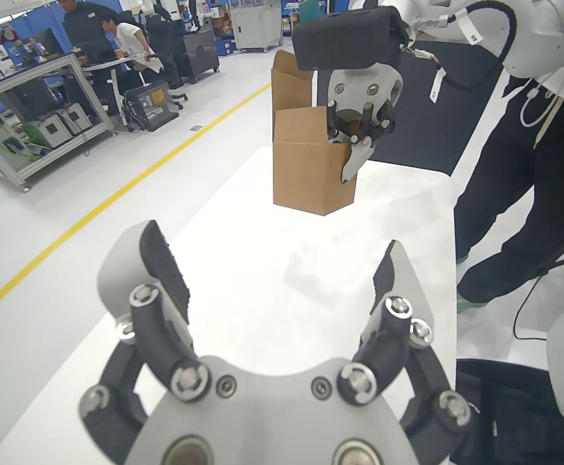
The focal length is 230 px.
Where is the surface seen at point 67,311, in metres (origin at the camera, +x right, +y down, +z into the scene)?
(-1.201, 0.443, 1.144)

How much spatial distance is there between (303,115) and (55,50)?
3.588 metres

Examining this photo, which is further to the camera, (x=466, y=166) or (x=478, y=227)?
(x=466, y=166)

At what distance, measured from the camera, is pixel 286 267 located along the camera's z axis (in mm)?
468

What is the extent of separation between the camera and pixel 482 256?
121.2 centimetres

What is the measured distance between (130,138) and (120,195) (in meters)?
1.126

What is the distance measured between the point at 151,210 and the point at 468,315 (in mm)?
2013

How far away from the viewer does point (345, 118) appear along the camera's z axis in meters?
0.261

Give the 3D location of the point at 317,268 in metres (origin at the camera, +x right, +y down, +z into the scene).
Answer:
(0.072, 0.074, 0.460)

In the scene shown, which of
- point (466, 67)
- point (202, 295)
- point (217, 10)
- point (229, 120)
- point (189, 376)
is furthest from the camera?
point (217, 10)

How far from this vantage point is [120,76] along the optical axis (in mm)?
2393

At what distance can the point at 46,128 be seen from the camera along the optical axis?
6.401ft

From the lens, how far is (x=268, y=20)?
15.561 feet

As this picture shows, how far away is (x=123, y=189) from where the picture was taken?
5.960ft

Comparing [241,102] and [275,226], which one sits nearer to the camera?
[275,226]

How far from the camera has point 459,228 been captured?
100.2cm

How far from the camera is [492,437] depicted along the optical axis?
1.812 ft

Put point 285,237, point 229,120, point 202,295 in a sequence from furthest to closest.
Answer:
point 229,120
point 285,237
point 202,295

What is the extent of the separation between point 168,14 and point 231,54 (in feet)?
7.582

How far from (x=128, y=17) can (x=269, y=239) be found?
12.302 feet

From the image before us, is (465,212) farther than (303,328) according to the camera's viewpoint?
Yes

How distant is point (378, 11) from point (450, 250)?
1.509ft

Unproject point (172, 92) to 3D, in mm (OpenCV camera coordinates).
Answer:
(-1787, -2291, 3471)
